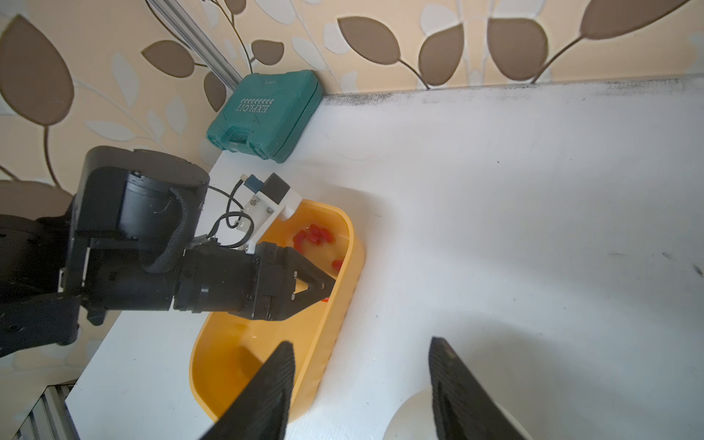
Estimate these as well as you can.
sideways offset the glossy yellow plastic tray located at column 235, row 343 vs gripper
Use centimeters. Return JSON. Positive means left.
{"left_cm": 17.4}
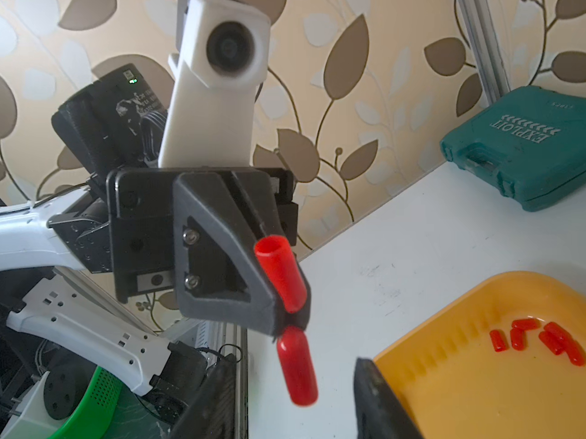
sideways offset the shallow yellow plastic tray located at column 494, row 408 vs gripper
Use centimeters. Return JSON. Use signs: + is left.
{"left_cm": -21.4}
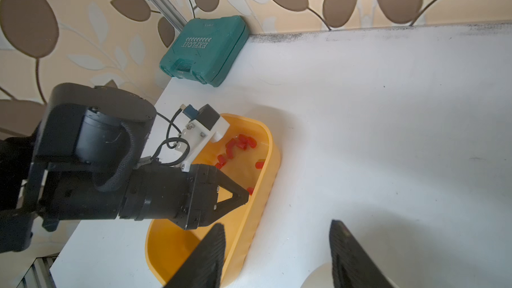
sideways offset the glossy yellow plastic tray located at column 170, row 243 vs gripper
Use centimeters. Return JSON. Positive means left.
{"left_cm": 17.6}
